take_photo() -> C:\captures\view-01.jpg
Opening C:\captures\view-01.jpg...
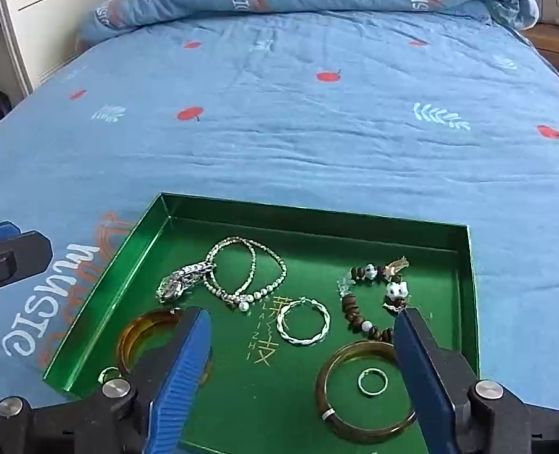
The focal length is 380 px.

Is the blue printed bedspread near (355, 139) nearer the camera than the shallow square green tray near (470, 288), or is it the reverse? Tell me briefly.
The shallow square green tray, it seems.
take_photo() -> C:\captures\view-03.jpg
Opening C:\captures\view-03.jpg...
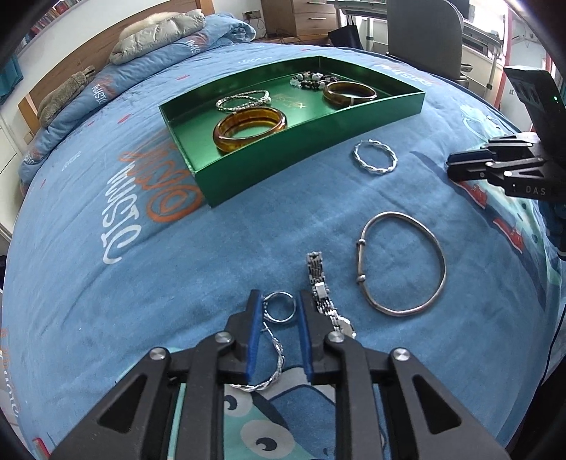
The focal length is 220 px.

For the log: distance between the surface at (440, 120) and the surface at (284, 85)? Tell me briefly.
Roughly 236 mm.
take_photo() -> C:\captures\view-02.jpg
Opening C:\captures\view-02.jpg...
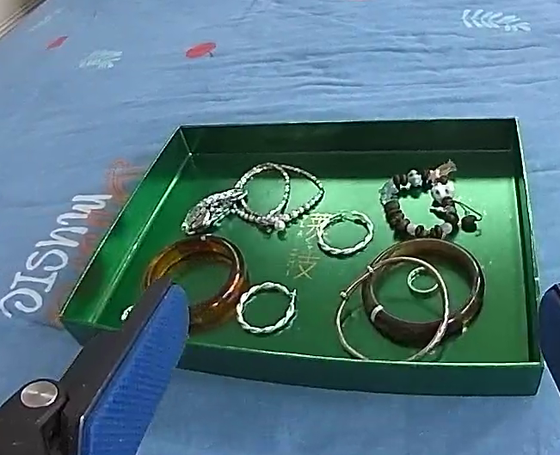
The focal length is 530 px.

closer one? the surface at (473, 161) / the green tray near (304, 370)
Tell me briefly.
The green tray near (304, 370), by the look of it.
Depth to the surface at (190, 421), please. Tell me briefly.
About 300 mm.
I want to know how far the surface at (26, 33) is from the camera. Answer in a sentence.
I'd estimate 1001 mm.
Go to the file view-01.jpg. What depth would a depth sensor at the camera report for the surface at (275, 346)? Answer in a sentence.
It's about 276 mm away.
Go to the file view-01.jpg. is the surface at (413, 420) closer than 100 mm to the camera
no
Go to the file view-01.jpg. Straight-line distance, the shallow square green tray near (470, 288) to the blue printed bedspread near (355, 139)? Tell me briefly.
273 mm or so.
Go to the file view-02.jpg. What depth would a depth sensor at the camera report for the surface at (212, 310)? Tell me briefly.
Somewhere near 343 mm.
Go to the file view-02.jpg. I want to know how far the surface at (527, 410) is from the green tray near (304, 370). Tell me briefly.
122 mm
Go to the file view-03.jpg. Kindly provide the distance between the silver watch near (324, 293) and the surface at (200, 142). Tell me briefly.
Just about 196 mm.
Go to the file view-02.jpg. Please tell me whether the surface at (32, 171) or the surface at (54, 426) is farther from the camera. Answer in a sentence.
That's the surface at (32, 171).
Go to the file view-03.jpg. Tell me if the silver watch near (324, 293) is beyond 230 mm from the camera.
no
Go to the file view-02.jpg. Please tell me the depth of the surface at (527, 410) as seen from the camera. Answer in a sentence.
The depth is 252 mm.
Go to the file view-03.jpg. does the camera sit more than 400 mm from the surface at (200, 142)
no
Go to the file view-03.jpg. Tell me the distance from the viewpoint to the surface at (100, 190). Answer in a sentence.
It's roughly 204 mm from the lens.
